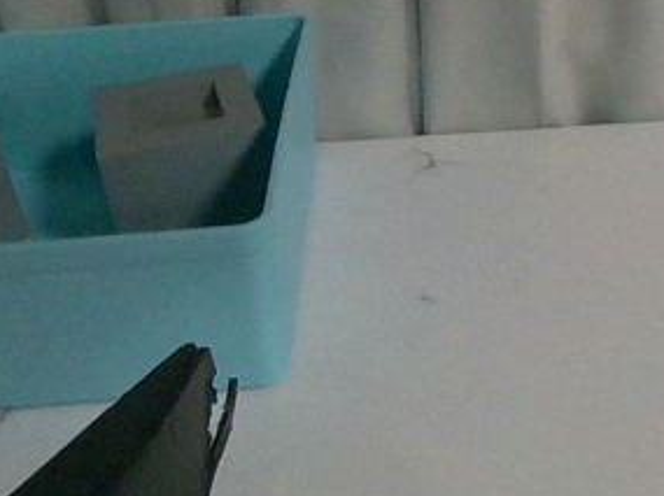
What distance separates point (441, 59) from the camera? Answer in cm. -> 61.1 centimeters
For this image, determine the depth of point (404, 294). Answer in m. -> 0.522 meters
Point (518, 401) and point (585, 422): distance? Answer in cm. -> 3.4 centimeters
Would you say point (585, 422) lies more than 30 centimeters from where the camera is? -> Yes
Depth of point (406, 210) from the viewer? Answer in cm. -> 58.4 centimeters
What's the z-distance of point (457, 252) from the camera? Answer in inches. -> 21.4 inches
